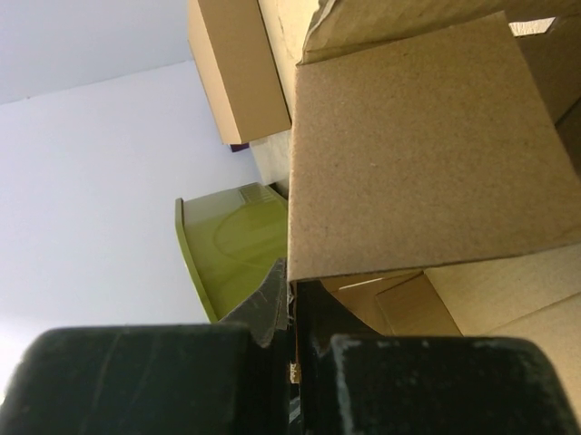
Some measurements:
Query: In the left-right direction, how far is the box at (227, 33) from the fingers? Reply in plain English.
Result: About 7.2 cm to the left, I think.
Query: how far do the fingers have to go forward to get to the box at (227, 33)
Reply in plain English.
Result: Around 30.3 cm forward.
